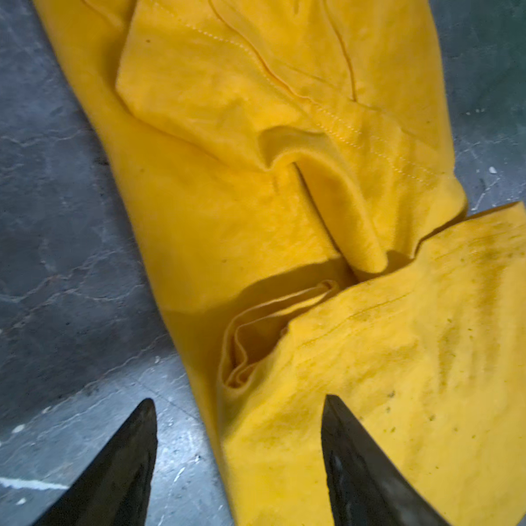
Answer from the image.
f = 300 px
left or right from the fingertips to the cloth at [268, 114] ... right
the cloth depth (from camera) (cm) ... 12.9
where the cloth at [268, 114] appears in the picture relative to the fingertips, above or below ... above
